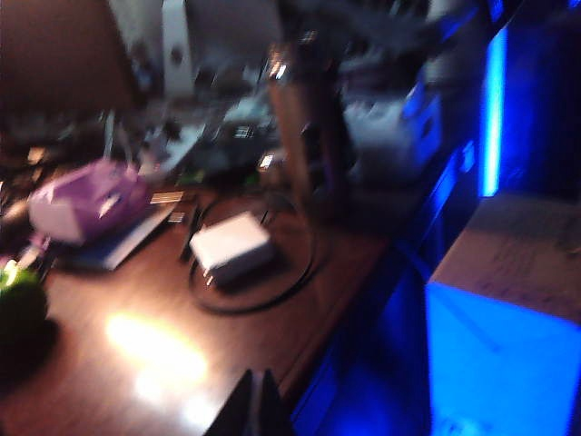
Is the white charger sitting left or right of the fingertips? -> left
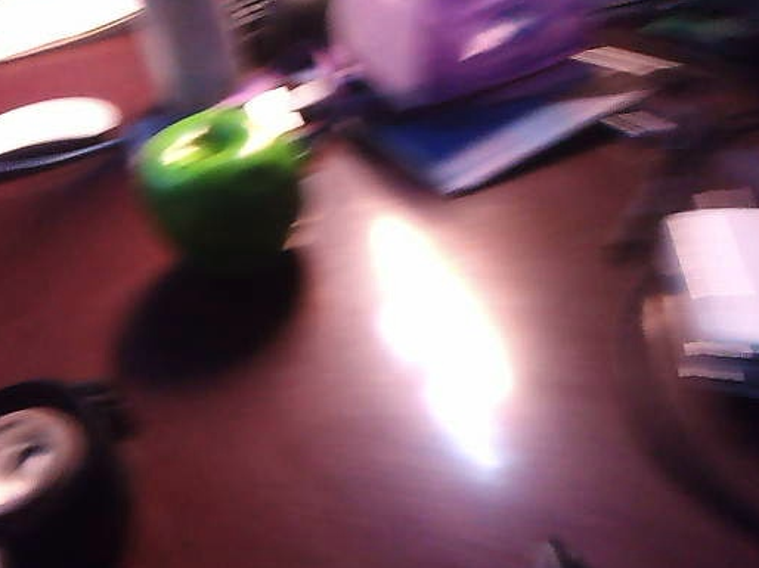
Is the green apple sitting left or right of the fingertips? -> left
